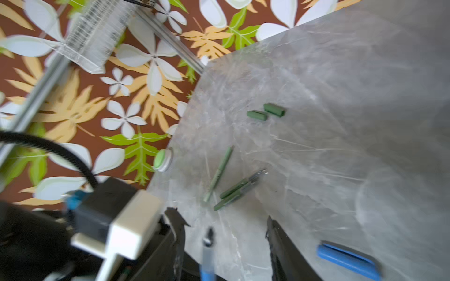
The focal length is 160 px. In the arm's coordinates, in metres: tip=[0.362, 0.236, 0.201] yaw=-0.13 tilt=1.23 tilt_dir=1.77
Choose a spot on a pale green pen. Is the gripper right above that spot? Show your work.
Pale green pen: pixel (224, 162)
Where the gripper would land: (317, 247)
Error right in the image ≈ -0.159 m
Error up in the image ≈ 0.174 m
Image right, in the arm's axes = (cos(yaw), sin(yaw)) = (cos(-0.13), sin(-0.13)) = (0.992, -0.130)
Image up, in the arm's axes = (-sin(yaw), cos(yaw)) = (0.130, 0.992)
Move = error right * image right + error up * image up = -0.159 * (0.992, -0.130) + 0.174 * (0.130, 0.992) = (-0.135, 0.193) m
Goal = tip + move = (0.362, 0.236) + (-0.135, 0.193) = (0.227, 0.429) m
Distance to move = sqrt((-0.135)^2 + 0.193^2) = 0.236 m
Lined up (within 0.02 m)? 0.236 >= 0.02, so no
